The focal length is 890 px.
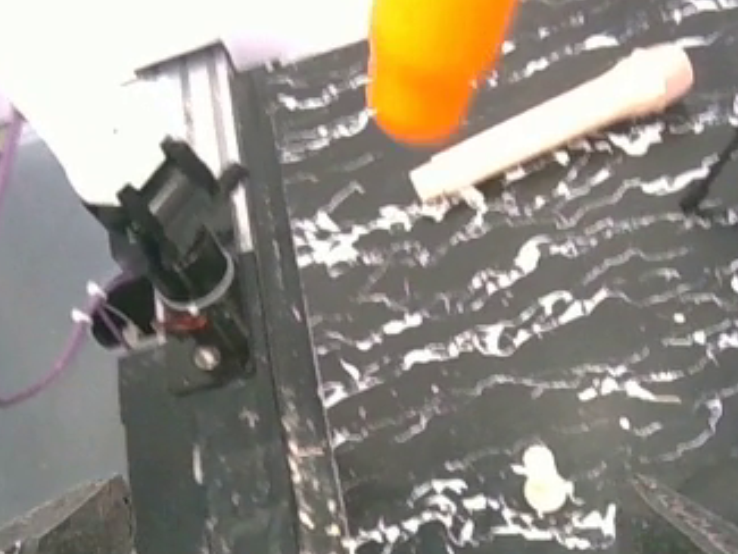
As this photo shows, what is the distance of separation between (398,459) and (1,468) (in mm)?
319

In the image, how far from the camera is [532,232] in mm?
693

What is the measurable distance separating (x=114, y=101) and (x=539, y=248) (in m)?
0.320

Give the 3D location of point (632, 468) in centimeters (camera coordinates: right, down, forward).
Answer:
(16.8, 12.2, 55.6)

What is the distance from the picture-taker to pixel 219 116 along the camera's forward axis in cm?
87.7

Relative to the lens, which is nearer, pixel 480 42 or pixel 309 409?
pixel 480 42

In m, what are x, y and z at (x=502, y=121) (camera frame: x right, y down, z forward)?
(0.114, -0.130, 0.774)

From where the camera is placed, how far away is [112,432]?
679 mm

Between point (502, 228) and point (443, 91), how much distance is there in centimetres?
50.0

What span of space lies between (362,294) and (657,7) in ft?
1.239

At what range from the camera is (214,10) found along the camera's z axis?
2.975ft

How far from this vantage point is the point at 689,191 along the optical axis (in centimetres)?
67.7

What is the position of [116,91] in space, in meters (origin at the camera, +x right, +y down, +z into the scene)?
(-0.163, -0.118, 0.593)

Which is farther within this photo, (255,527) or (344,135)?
(344,135)

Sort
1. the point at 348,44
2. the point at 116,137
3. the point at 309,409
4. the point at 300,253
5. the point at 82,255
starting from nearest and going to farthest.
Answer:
the point at 116,137 → the point at 309,409 → the point at 300,253 → the point at 82,255 → the point at 348,44

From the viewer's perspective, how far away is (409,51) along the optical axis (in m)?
0.201

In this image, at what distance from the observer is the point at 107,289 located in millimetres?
761

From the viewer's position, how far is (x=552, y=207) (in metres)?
0.703

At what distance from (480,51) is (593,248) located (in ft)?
1.605

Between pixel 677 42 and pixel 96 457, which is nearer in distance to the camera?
pixel 96 457

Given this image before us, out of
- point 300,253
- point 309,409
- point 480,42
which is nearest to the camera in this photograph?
point 480,42

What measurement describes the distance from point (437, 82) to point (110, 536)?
124 millimetres

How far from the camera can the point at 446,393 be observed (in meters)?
0.625
